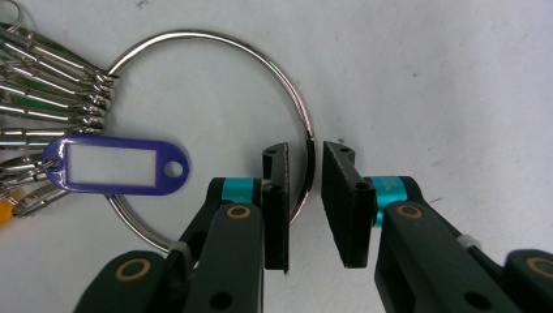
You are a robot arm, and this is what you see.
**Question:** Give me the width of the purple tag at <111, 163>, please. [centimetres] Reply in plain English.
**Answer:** The breadth of the purple tag at <111, 163> is about 2 cm.

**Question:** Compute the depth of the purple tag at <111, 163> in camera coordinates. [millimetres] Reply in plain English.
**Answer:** In camera coordinates, the purple tag at <111, 163> has a depth of 103 mm.

